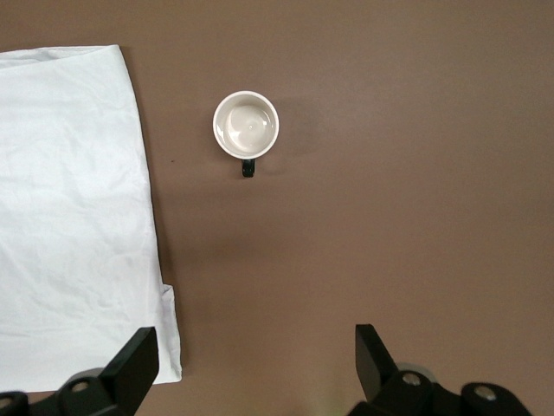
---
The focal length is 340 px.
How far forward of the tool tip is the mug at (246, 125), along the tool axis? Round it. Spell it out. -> Forty-one centimetres.
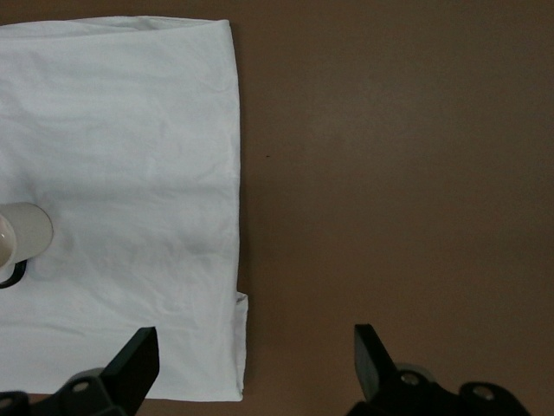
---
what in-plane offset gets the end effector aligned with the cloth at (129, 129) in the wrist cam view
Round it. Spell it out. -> Twenty-one centimetres left / fourteen centimetres up.
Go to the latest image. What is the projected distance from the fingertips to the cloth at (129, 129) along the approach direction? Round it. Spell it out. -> Thirty-five centimetres.
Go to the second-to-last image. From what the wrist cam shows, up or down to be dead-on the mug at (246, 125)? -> Up.
